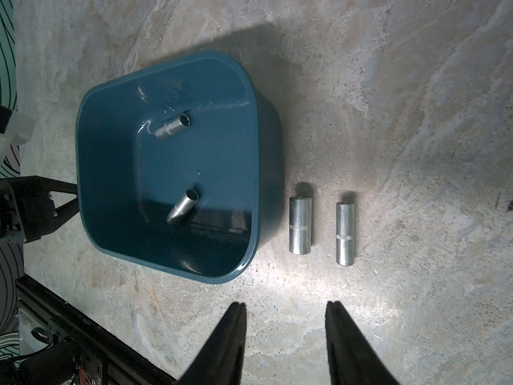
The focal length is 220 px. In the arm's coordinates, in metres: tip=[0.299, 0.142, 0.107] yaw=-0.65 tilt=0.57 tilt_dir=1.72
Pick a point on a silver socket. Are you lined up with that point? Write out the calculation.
Silver socket: at (301, 203)
Where the gripper would land: (332, 243)
Gap right in the picture ≈ -0.023 m
Gap up in the picture ≈ 0.033 m
Picture right, in the arm's axes = (cos(yaw), sin(yaw)) = (cos(-0.65), sin(-0.65)) = (0.796, -0.605)
Picture up, in the arm's axes = (-sin(yaw), cos(yaw)) = (0.605, 0.796)
Move = gap right × picture right + gap up × picture up = -0.023 × (0.796, -0.605) + 0.033 × (0.605, 0.796) = (0.002, 0.040) m
New position = tip + move = (0.299, 0.142) + (0.002, 0.040) = (0.301, 0.182) m
Length of the move = √(0.002² + 0.040²) = 0.040 m
Lined up (within 0.02 m)? 0.040 ≥ 0.02, so no
